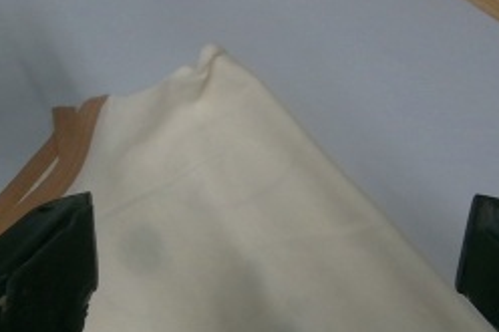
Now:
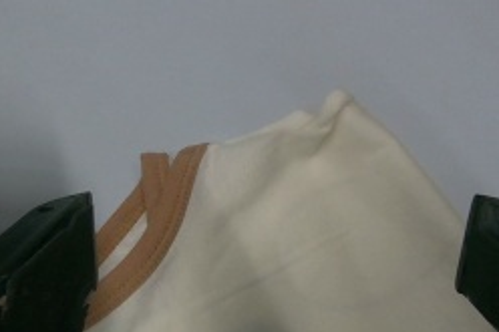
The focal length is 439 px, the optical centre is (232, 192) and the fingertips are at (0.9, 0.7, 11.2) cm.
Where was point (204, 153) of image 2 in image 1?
[104, 102]
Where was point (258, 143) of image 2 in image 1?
[148, 91]
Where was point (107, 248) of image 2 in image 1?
[27, 186]
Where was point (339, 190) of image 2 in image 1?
[214, 121]
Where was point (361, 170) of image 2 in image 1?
[232, 104]
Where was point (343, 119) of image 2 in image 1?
[216, 67]
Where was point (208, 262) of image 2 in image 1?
[109, 183]
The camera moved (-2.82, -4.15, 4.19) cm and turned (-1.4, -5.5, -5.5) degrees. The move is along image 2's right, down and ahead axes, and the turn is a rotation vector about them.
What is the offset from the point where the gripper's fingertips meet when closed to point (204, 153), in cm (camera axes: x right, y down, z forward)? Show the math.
Match in image 1: (104, 102)
Lens distortion: small
With the camera's turn undone = (104, 102) rotated by (1.4, 5.5, 5.5) degrees = (157, 83)
Shift in y = 83 − 153 = -70 px
Pixels from centre = 83 − 192 = -109 px
Depth = (focal length × move down − pixels from centre × move ahead) ÷ shift = (439 × (-4.15) − (-109) × 4.19) ÷ (-70) = (-1821.85 − (-456.71)) ÷ (-70) = -1365.14 ÷ (-70) = 19.5 cm
Right of the camera = (x − centre x) × depth ÷ focal length = (204 − 232) × 19.5 ÷ 439 = -1.2 cm
Down from the camera = (y − centre y) × depth ÷ focal length = (153 − 192) × 19.5 ÷ 439 = -1.7 cm
From the fingertips = (right, down, depth) − fingertips = (-1.2, -1.7, 19.5) − (0.9, 0.7, 11.2) = (-2.1, -2.4, 8.3) cm
Between the fingers? no
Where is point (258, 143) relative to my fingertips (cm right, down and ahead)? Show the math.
Match in image 1: (148, 91)
Lens distortion: small
With the camera's turn undone = (148, 91) rotated by (1.4, 5.5, 5.5) degrees = (201, 75)
Shift in y = 75 − 143 = -68 px
Pixels from centre = 75 − 192 = -117 px
Depth = (focal length × move down − pixels from centre × move ahead) ÷ shift = (439 × (-4.15) − (-117) × 4.19) ÷ (-68) = (-1821.85 − (-490.23)) ÷ (-68) = -1331.62 ÷ (-68) = 19.6 cm
Right of the camera = (x − centre x) × depth ÷ focal length = (258 − 232) × 19.6 ÷ 439 = 1.2 cm
Down from the camera = (y − centre y) × depth ÷ focal length = (143 − 192) × 19.6 ÷ 439 = -2.2 cm
From the fingertips = (right, down, depth) − fingertips = (1.2, -2.2, 19.6) − (0.9, 0.7, 11.2) = (0.3, -2.9, 8.4) cm
Between the fingers? no
